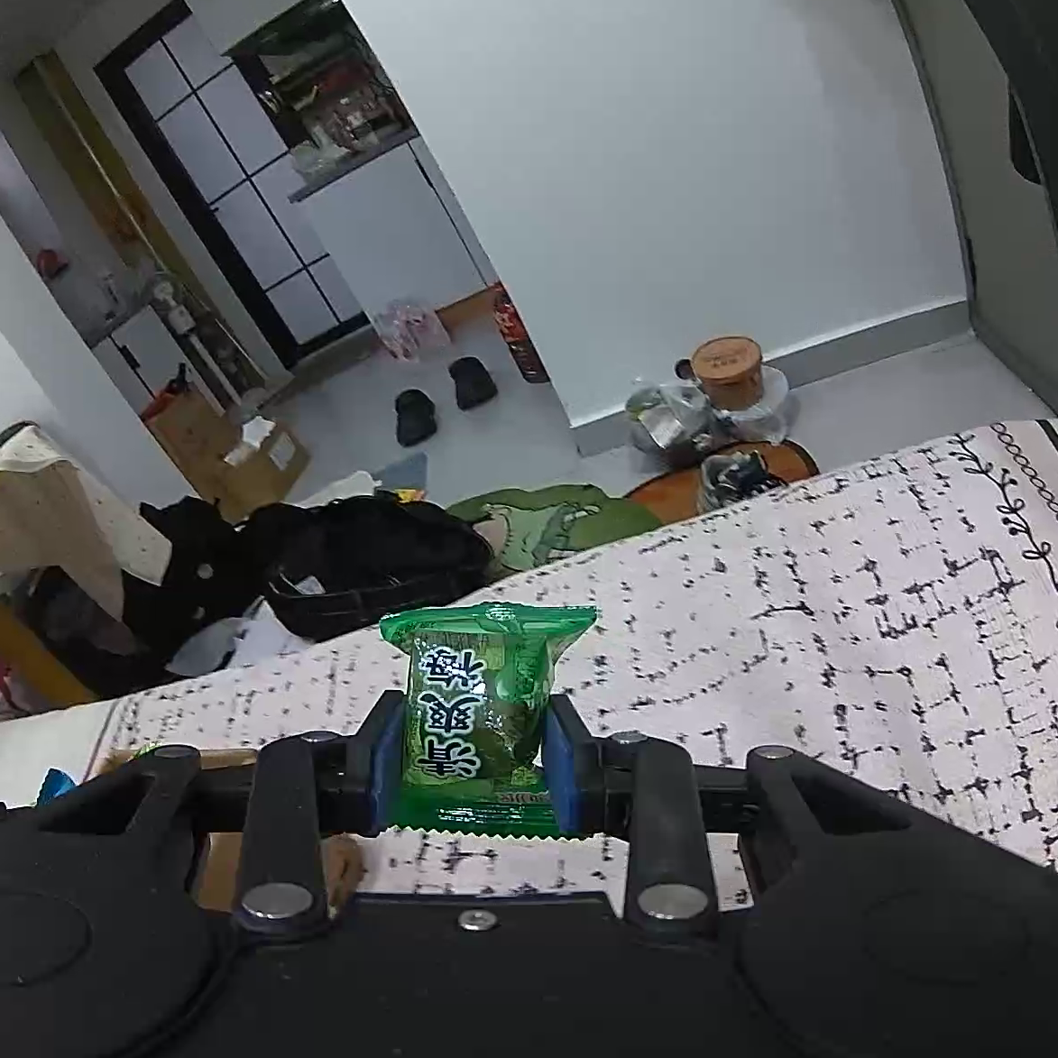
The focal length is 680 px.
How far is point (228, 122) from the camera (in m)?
2.431
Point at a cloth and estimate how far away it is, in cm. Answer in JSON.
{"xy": [34, 510], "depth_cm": 114.3}
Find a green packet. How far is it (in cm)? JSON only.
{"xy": [481, 665], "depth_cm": 13.3}
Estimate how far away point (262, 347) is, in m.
3.095
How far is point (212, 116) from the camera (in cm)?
241.3
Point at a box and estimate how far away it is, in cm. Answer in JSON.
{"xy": [189, 428], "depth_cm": 190.9}
